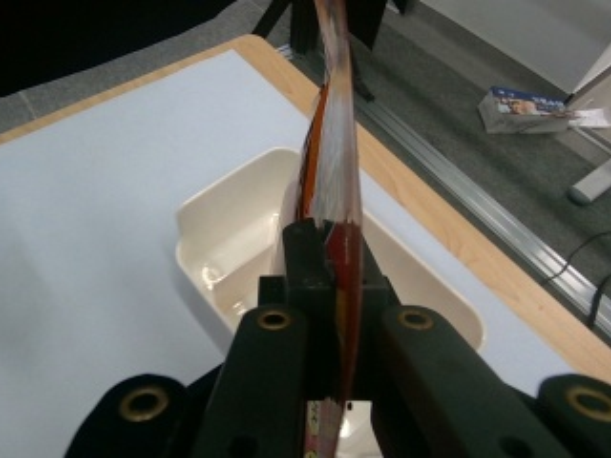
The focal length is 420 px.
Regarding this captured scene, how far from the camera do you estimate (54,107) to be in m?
1.402

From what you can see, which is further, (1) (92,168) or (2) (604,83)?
(2) (604,83)

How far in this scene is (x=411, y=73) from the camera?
163.6 centimetres

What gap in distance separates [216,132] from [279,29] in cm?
137.2

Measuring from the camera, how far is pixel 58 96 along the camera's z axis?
1430 millimetres

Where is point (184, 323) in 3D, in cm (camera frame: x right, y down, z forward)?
(-11.4, 8.8, 38.1)

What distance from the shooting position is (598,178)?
4.519 feet

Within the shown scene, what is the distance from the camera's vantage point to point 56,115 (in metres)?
0.505

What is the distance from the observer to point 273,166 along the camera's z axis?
391mm

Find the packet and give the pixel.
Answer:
(337,163)

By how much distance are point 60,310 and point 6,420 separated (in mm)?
97

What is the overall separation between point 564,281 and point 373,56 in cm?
106.3

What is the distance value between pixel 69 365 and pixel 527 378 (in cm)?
41.0

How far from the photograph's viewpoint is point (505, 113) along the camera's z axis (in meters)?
1.426

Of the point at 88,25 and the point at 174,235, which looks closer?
the point at 174,235

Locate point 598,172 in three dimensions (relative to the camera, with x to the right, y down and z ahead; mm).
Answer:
(944, -182, 1389)

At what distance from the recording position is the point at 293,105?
542mm

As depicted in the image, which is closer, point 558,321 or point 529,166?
point 558,321
